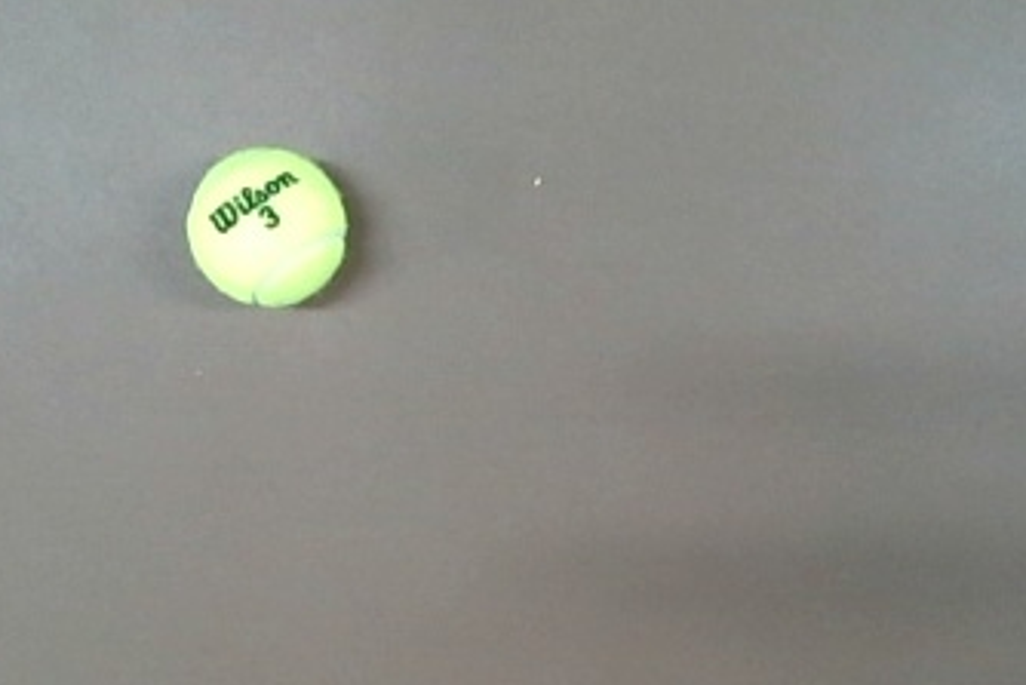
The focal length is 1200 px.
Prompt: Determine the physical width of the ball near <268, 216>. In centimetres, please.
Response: 6.7 centimetres

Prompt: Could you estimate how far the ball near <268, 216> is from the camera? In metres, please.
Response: 0.499 metres

